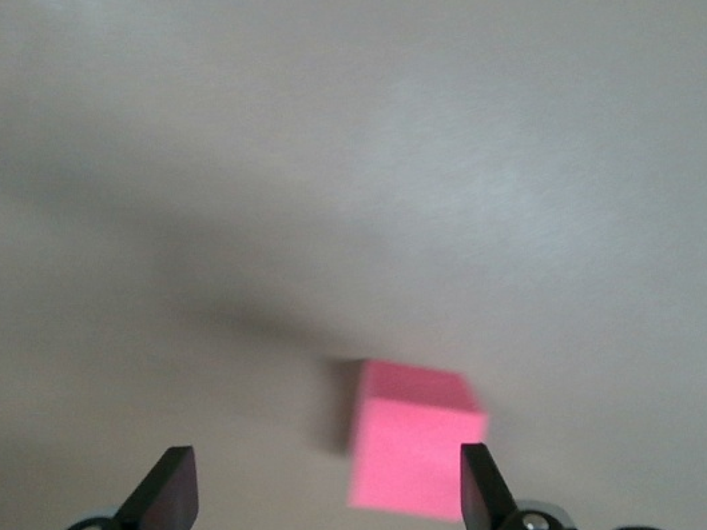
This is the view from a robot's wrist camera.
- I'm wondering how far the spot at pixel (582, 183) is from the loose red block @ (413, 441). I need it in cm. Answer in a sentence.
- distance from the loose red block @ (413, 441) to the spot at pixel (582, 183) is roughly 17.2 centimetres
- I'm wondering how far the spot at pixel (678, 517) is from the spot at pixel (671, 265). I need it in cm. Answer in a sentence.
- distance from the spot at pixel (671, 265) to the spot at pixel (678, 517) is roughly 16.3 centimetres
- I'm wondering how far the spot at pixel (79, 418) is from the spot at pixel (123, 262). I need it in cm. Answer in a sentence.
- distance from the spot at pixel (123, 262) to the spot at pixel (79, 418) is roughly 10.0 centimetres
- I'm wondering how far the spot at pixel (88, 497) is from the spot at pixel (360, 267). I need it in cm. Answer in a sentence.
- distance from the spot at pixel (360, 267) to the spot at pixel (88, 497) is roughly 21.9 centimetres
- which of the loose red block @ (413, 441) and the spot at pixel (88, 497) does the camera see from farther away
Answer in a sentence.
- Checking the loose red block @ (413, 441) against the spot at pixel (88, 497), the farther from the camera turns out to be the spot at pixel (88, 497).
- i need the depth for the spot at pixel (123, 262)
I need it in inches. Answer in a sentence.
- The z-distance from the camera to the spot at pixel (123, 262) is 11.7 inches.
